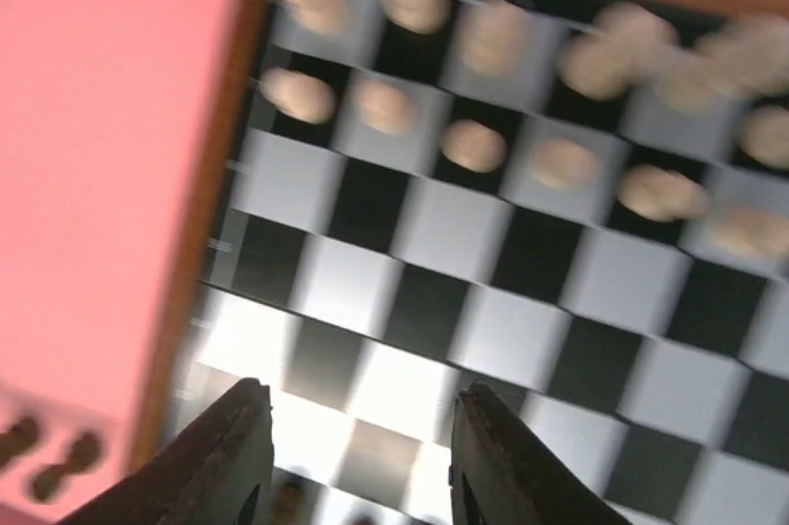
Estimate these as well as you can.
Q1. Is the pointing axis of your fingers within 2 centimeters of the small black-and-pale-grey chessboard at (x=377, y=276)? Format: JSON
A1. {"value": false}

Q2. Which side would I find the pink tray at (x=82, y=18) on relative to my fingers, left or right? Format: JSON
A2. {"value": "left"}

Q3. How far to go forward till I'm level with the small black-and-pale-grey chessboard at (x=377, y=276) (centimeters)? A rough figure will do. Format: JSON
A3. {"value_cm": 10}

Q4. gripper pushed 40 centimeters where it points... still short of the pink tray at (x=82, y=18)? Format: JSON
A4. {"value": false}

